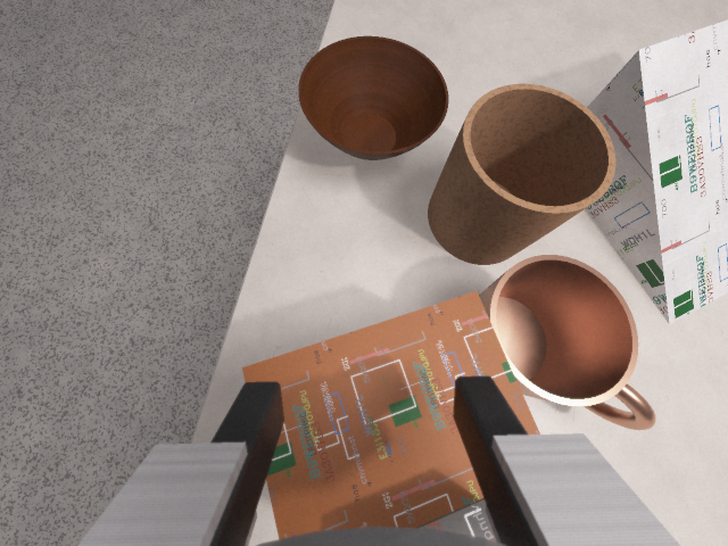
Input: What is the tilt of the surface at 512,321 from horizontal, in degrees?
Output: roughly 0 deg
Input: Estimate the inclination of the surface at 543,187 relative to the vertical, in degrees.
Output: roughly 2 deg
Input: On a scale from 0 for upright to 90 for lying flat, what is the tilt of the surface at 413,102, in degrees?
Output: roughly 35 deg
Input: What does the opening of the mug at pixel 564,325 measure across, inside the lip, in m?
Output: roughly 0.078 meters
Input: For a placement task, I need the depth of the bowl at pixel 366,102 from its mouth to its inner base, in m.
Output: roughly 0.049 meters
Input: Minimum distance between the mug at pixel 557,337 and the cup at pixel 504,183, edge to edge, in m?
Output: roughly 0.018 meters
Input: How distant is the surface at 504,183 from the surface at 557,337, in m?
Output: roughly 0.139 meters
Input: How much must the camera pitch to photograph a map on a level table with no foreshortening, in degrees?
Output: roughly 18 deg
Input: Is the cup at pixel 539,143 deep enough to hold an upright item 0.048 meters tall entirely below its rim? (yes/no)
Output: yes
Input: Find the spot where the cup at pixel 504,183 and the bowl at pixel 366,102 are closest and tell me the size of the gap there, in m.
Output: roughly 0.018 meters
